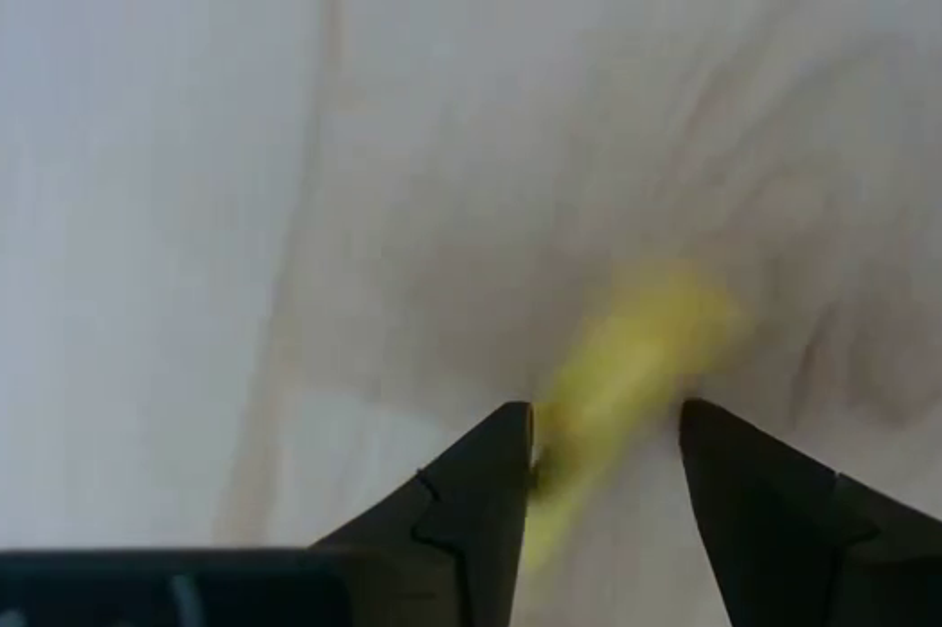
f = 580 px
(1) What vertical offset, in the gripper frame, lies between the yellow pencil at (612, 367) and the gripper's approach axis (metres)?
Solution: The yellow pencil at (612, 367) is 0.01 meters up.
